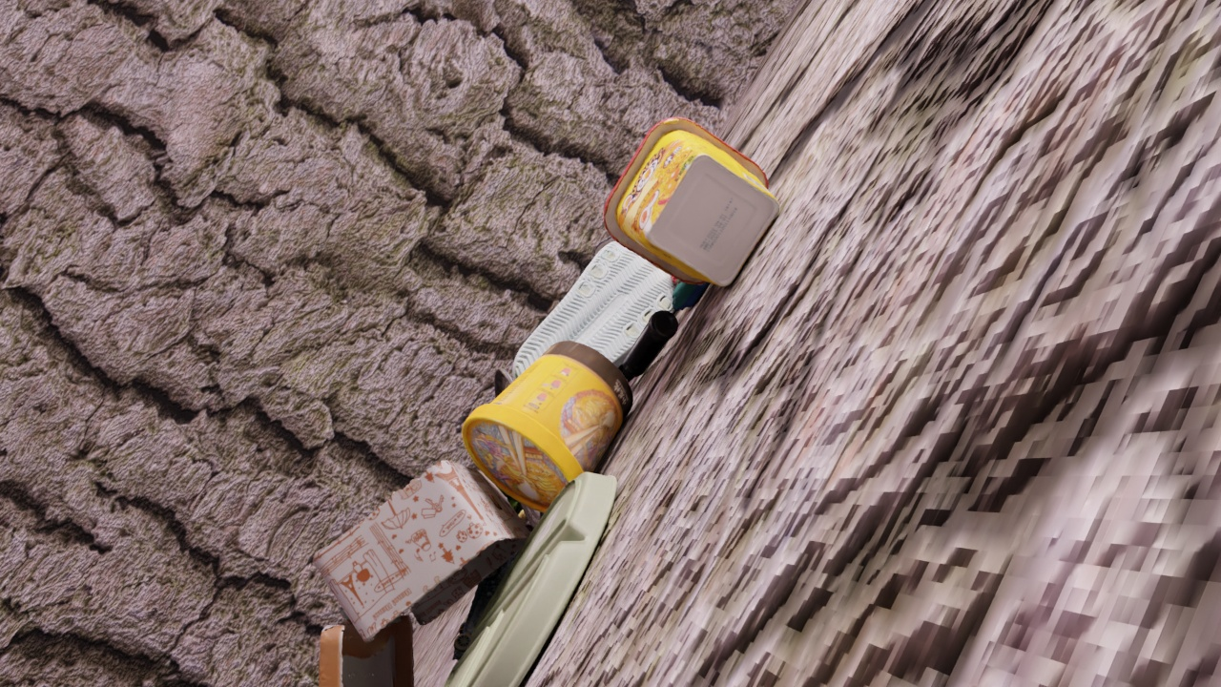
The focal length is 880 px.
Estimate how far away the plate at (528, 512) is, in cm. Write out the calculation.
Edge pixels: (498, 369), (531, 526)
Actual size ≈ 17.2 cm
Size in the image = √((531 − 498)² + (526 − 369)²) = 160 px
Depth = focal length × actual size ÷ size in the image = 880 × 17.2 ÷ 160 = 94.6 cm
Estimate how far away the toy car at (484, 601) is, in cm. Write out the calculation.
Edge pixels: (510, 559), (454, 659)
Actual size ≈ 10.9 cm
Size in the image = √((510 − 454)² + (659 − 559)²) = 115 px
Depth = focal length × actual size ÷ size in the image = 880 × 10.9 ÷ 115 = 83.4 cm
